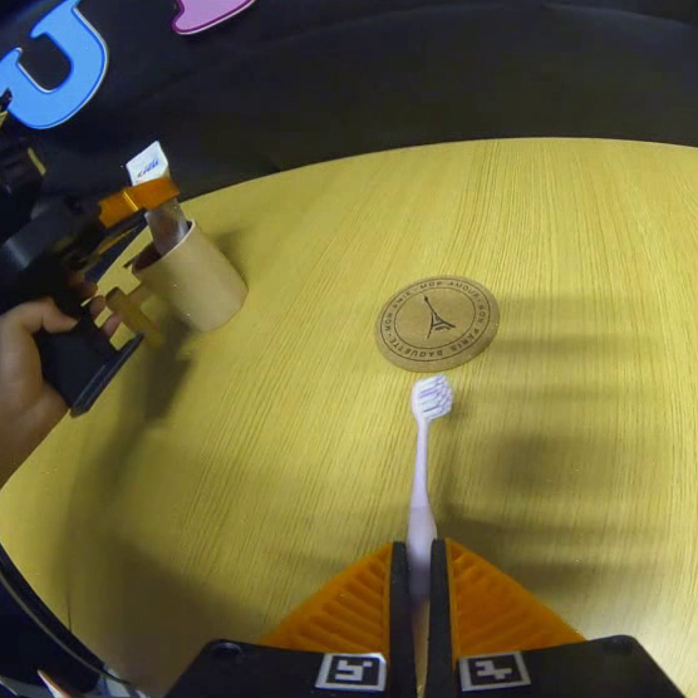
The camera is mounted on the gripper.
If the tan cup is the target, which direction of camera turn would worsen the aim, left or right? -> Right.
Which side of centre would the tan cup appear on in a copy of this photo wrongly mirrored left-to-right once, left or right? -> Right.
